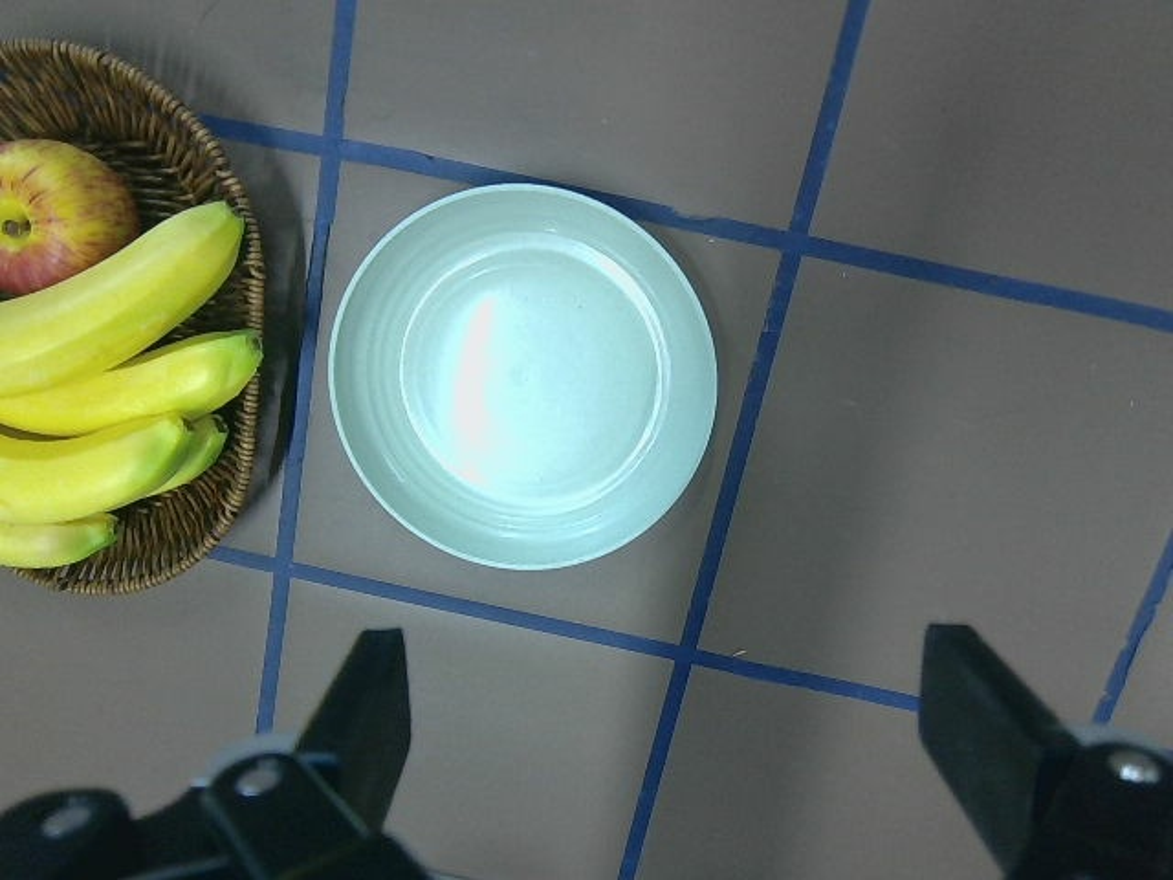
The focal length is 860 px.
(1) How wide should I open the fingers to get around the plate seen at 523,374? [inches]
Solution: The plate seen at 523,374: about 7.8 in.
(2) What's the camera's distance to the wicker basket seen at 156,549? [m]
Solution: That's 0.465 m.
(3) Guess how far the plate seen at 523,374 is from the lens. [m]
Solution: About 0.448 m.
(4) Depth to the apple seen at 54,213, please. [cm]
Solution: 37.9 cm or so.
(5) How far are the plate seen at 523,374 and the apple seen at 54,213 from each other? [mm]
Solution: Somewhere around 224 mm.
